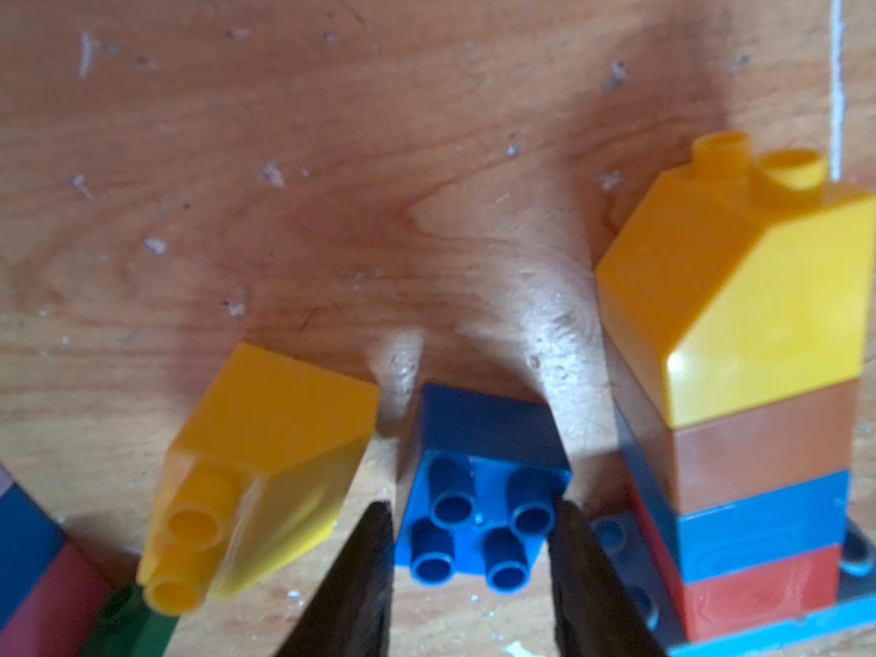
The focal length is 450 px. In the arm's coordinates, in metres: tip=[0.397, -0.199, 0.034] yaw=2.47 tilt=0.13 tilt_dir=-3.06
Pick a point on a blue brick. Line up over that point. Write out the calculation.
Blue brick: at (483, 435)
Where the gripper would land: (465, 521)
Error right in the picture ≈ 0.005 m
Error up in the picture ≈ 0.018 m
Picture right, in the arm's axes = (cos(yaw), sin(yaw)) = (cos(2.47), sin(2.47)) = (-0.783, 0.622)
Picture up, in the arm's axes = (-sin(yaw), cos(yaw)) = (-0.622, -0.783)
Move = error right × picture right + error up × picture up = 0.005 × (-0.783, 0.622) + 0.018 × (-0.622, -0.783) = (-0.015, -0.011) m
Target = tip + move = (0.397, -0.199) + (-0.015, -0.011) = (0.382, -0.210) m
Distance to move = √((-0.015)² + (-0.011)²) = 0.019 m
Lined up to begin with (within 0.02 m)? 0.019 < 0.02, so yes
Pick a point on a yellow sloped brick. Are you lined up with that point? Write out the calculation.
Yellow sloped brick: at (270, 435)
Where the gripper would land: (465, 521)
Error right in the picture ≈ -0.034 m
Error up in the picture ≈ 0.028 m
Picture right, in the arm's axes = (cos(yaw), sin(yaw)) = (cos(2.47), sin(2.47)) = (-0.783, 0.622)
Picture up, in the arm's axes = (-sin(yaw), cos(yaw)) = (-0.622, -0.783)
Move = error right × picture right + error up × picture up = -0.034 × (-0.783, 0.622) + 0.028 × (-0.622, -0.783) = (0.009, -0.043) m
Target = tip + move = (0.397, -0.199) + (0.009, -0.043) = (0.406, -0.242) m
Distance to move = √(0.009² + (-0.043)²) = 0.044 m
Lined up (within 0.02 m)? 0.044 ≥ 0.02, so no
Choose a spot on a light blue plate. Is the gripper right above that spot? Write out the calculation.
Light blue plate: at (786, 628)
Where the gripper would land: (465, 521)
Error right in the picture ≈ 0.068 m
Error up in the picture ≈ -0.021 m
Picture right, in the arm's axes = (cos(yaw), sin(yaw)) = (cos(2.47), sin(2.47)) = (-0.783, 0.622)
Picture up, in the arm's axes = (-sin(yaw), cos(yaw)) = (-0.622, -0.783)
Move = error right × picture right + error up × picture up = 0.068 × (-0.783, 0.622) + (-0.021) × (-0.622, -0.783) = (-0.040, 0.059) m
Target = tip + move = (0.397, -0.199) + (-0.040, 0.059) = (0.357, -0.140) m
Distance to move = √((-0.040)² + 0.059²) = 0.071 m
Lined up (within 0.02 m)? 0.071 ≥ 0.02, so no
